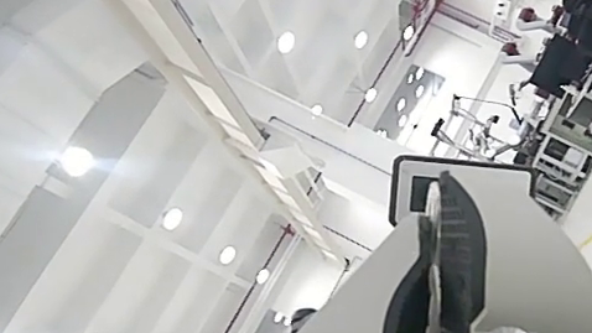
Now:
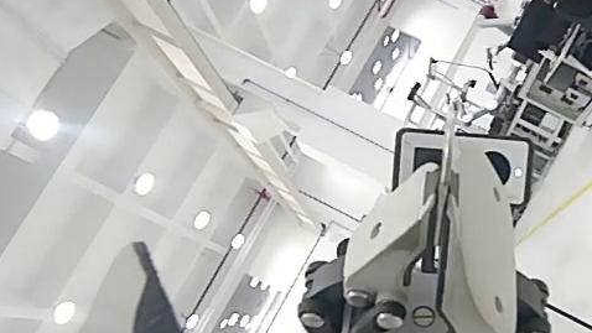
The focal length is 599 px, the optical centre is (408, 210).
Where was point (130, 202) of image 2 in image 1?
[158, 237]
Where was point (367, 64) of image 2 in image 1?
[391, 102]
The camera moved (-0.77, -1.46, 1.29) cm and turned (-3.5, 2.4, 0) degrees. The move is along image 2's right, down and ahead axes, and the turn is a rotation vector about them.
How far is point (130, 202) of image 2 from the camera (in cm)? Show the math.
In image 1: (158, 237)
Lens distortion: too large to triangulate
Estimated depth ≈ 532.8 cm
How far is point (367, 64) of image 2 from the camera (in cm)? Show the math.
In image 1: (391, 102)
Lens distortion: small
Without the rotation = (391, 102) rotated by (3.5, -2.4, 0) degrees = (365, 63)
Parallax in x = 365 - 367 = -2 px, too small to triangulate
Estimated depth ≈ 653.8 cm
